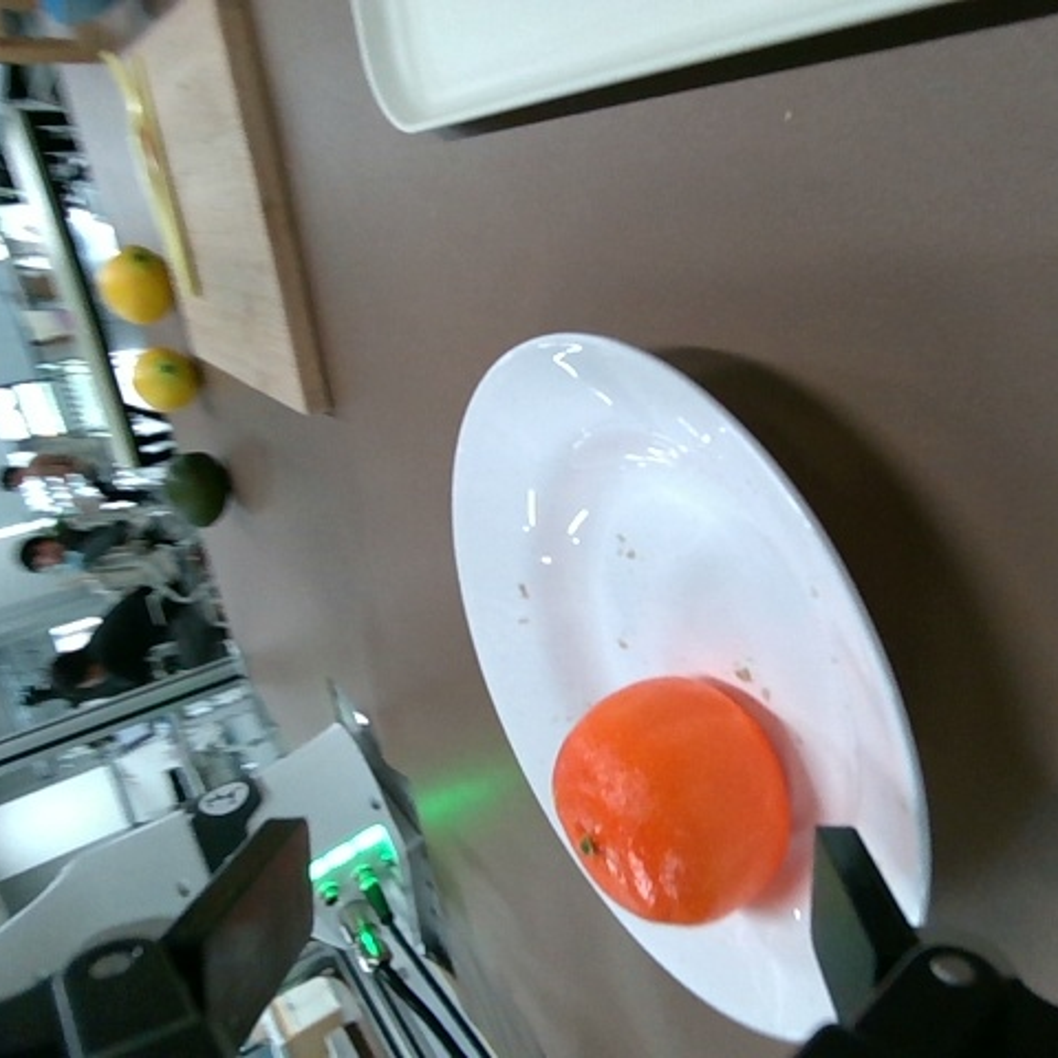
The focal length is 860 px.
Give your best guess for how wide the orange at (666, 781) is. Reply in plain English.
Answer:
roughly 6.2cm
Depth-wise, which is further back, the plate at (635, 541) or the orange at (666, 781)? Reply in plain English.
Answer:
The plate is farther.
